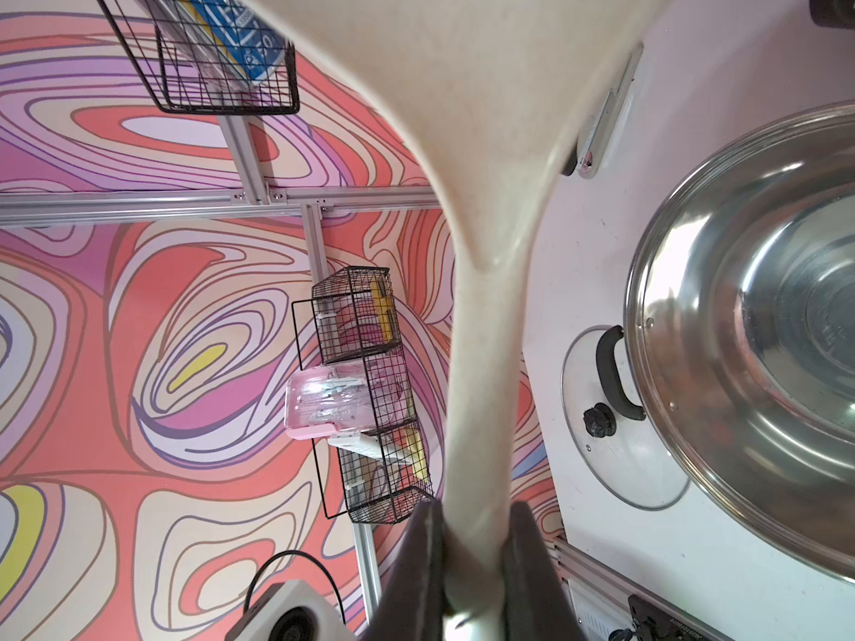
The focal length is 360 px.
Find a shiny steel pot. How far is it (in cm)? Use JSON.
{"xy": [819, 315], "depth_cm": 30.6}
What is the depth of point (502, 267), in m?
0.07
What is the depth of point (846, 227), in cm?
27.9
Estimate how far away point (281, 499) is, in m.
0.61
